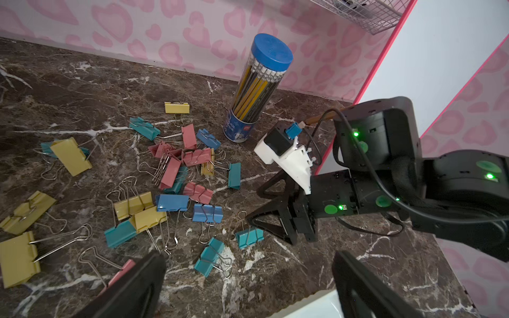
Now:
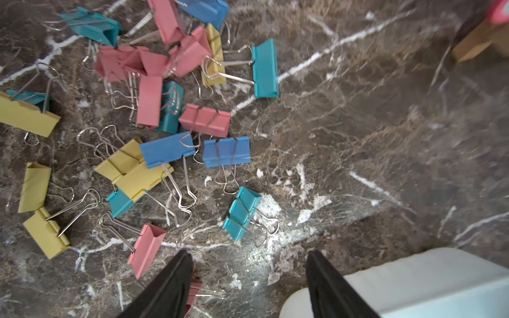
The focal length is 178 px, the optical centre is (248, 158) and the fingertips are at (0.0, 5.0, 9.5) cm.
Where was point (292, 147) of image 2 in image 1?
[244, 218]
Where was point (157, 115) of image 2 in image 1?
[173, 181]
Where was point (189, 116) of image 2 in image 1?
[191, 187]
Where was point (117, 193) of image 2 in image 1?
[118, 228]
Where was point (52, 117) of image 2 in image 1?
[89, 164]
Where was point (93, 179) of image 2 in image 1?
[92, 216]
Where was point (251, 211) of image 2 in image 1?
[217, 255]
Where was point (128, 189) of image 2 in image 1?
[138, 222]
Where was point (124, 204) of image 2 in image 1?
[123, 237]
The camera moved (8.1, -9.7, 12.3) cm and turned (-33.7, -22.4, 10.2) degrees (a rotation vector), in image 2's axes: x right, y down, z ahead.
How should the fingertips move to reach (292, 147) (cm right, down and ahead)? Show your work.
In image 1: (244, 218)
Lens distortion: small, but non-square pixels can throw off triangulation
Depth by eye ≈ 20.3 cm
Right of the camera = (x − centre x) × depth ÷ focal length = (292 − 248) × 20.3 ÷ 178 = 5.0 cm
Down from the camera = (y − centre y) × depth ÷ focal length = (147 − 158) × 20.3 ÷ 178 = -1.3 cm
From the fingertips = (right, down, depth) − fingertips = (5.0, -1.3, 20.3) − (0.0, 5.0, 9.5) = (5.0, -6.3, 10.8) cm
Would the fingertips close on that exact spot? no
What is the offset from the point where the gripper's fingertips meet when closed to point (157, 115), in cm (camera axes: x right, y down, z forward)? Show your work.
In image 1: (173, 181)
Lens distortion: small
With the camera's turn undone = (173, 181) rotated by (33.7, 22.4, -10.2) degrees = (241, 79)
Disparity in x = 241 − 157 = 84 px
Pixels from centre = 241 − 248 = -7 px
Depth = (focal length × move right − pixels from centre × move ahead) ÷ disparity = (178 × 8.1 − (-7) × 12.3) ÷ 84 = (1441.8 − (-86.1)) ÷ 84 = 1527.9 ÷ 84 = 18.2 cm
Right of the camera ≈ -9.3 cm
Down from the camera ≈ -4.1 cm
From the fingertips = (right, down, depth) − fingertips = (-9.3, -4.1, 18.2) − (0.0, 5.0, 9.5) = (-9.3, -9.1, 8.7) cm
Would the fingertips close on that exact spot? no
